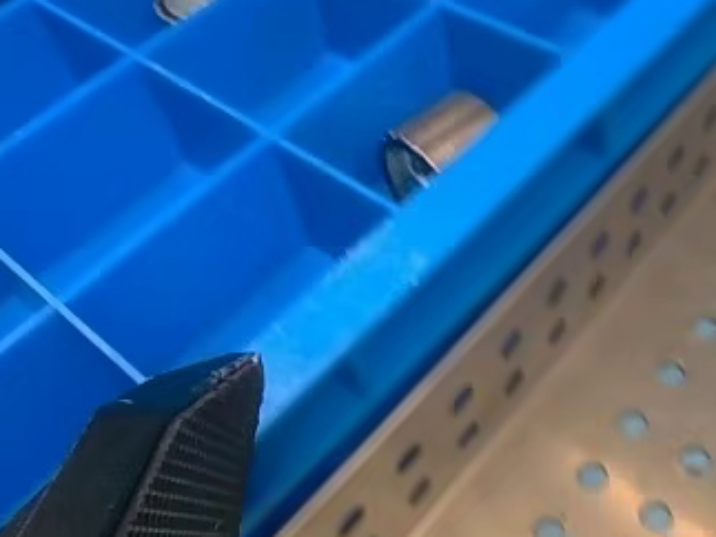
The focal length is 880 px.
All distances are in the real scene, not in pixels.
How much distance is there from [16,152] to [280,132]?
0.063 meters

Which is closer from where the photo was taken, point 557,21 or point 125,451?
point 125,451

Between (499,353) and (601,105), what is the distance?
0.175 ft

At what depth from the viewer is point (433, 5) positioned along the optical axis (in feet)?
0.713

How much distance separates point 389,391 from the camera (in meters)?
0.156

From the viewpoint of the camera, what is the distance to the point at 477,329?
162 millimetres

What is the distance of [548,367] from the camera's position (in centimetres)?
19.7

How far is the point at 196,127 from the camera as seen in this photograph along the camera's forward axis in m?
0.226

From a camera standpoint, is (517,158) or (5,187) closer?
(517,158)

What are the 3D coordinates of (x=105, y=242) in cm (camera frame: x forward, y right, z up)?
(23.7, -6.6, 0.7)

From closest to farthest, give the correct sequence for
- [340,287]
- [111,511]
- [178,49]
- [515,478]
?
[111,511], [340,287], [515,478], [178,49]

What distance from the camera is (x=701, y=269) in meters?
0.213

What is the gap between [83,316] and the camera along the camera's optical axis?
0.600ft

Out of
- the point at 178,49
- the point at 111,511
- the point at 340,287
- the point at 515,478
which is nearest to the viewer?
the point at 111,511

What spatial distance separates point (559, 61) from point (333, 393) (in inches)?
3.85

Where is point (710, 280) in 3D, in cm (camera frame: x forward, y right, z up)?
(21.1, 8.8, -0.3)

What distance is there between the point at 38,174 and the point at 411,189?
0.294ft

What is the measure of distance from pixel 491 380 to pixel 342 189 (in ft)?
0.171

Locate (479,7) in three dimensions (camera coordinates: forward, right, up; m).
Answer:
(0.229, 0.032, 0.068)

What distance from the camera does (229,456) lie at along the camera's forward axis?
0.093 metres

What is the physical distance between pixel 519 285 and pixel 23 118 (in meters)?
0.164

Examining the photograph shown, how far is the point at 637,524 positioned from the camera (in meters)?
0.179

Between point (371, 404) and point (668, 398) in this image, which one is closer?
point (371, 404)
